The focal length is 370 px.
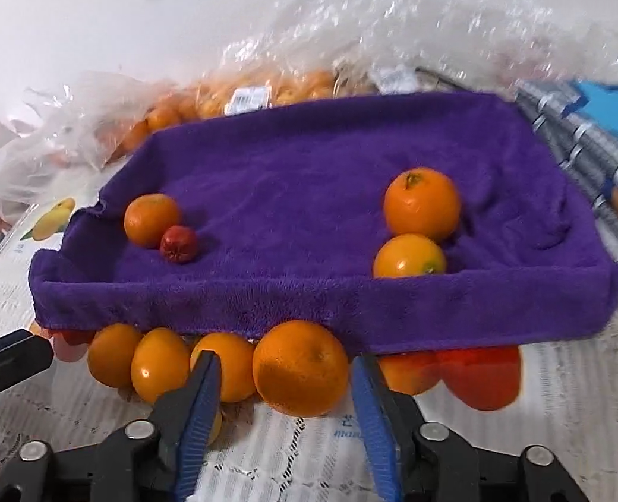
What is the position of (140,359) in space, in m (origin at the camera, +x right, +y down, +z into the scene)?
(-0.078, 0.050, 0.153)

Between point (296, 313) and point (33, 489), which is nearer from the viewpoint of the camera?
point (33, 489)

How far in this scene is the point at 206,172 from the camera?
1.024 feet

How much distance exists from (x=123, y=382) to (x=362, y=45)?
37.7cm

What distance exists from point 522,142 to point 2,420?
15.72 inches

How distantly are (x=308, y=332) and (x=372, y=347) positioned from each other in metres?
0.04

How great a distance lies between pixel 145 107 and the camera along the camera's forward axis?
386 millimetres

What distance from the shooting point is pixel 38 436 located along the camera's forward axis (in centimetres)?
15.1

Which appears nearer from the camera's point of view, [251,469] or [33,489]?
[33,489]

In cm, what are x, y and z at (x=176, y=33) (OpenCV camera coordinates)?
(-17.5, -30.3, 41.6)

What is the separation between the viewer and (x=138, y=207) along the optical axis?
0.23 meters

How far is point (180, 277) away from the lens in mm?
219

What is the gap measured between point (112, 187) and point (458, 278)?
10.44 inches

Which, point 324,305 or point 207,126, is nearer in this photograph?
point 324,305

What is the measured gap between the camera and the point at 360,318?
0.498ft

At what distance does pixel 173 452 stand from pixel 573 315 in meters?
0.16

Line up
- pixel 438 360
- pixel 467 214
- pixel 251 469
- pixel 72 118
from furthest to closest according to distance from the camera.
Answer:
pixel 72 118 → pixel 467 214 → pixel 438 360 → pixel 251 469

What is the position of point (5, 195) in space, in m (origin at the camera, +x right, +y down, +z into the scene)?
(-0.281, -0.056, 0.252)

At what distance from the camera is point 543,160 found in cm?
18.5

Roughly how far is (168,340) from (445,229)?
15.0 centimetres

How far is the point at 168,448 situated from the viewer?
0.218ft

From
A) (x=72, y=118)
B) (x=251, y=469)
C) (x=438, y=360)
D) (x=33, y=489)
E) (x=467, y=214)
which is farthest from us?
(x=72, y=118)

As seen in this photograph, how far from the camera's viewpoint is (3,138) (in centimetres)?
41.6
